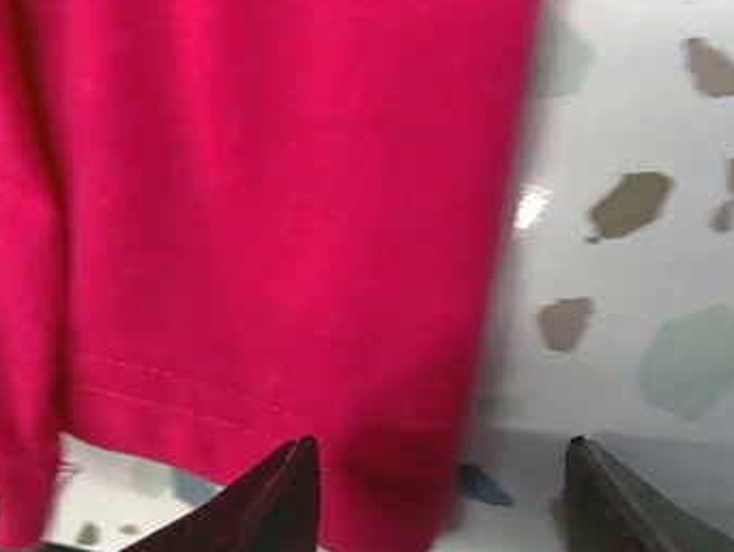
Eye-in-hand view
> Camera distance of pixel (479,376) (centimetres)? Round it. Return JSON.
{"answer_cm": 15}
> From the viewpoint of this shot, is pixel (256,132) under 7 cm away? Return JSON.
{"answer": false}
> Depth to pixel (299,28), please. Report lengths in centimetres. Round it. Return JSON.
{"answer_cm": 14}
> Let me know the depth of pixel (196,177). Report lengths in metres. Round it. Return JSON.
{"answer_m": 0.15}
